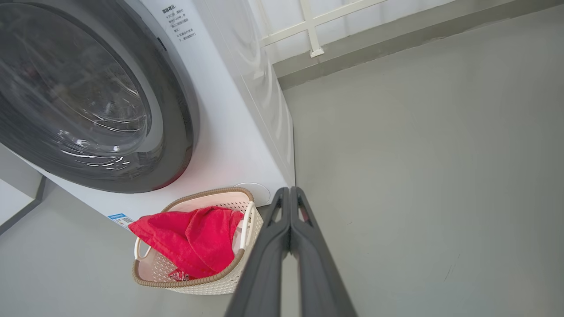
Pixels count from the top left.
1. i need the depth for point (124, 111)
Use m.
0.464 m
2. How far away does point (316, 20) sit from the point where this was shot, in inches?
44.7 in
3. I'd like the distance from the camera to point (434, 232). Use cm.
43.1 cm
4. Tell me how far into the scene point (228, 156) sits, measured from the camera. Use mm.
497 mm
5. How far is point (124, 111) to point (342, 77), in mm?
944 mm
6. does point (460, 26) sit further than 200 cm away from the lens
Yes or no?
No
